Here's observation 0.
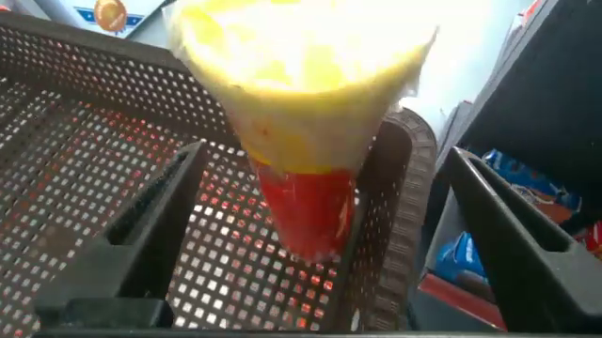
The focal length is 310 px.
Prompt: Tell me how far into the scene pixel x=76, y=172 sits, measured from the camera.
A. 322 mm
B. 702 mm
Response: A.

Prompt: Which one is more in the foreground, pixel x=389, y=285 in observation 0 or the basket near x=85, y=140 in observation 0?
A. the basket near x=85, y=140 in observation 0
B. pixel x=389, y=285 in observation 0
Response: B.

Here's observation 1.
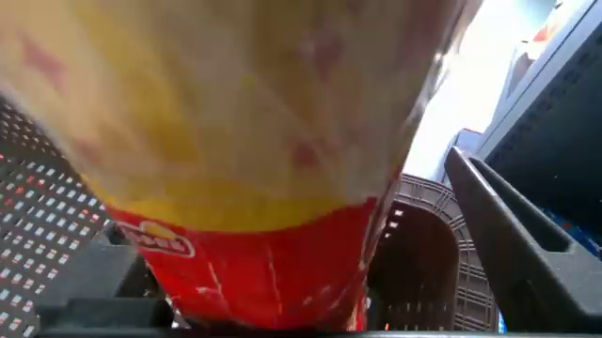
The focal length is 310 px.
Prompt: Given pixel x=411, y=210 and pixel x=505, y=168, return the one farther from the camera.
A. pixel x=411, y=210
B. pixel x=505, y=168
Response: B.

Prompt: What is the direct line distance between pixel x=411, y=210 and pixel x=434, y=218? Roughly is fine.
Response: 12 mm

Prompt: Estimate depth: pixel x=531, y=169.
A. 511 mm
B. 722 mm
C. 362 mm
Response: A.

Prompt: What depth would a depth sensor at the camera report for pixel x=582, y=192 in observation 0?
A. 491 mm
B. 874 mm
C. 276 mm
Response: A.

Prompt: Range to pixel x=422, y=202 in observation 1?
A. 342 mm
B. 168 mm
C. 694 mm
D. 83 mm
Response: B.

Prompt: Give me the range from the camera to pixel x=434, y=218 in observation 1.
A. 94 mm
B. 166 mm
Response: B.

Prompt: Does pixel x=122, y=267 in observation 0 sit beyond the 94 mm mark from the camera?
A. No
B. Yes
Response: A.

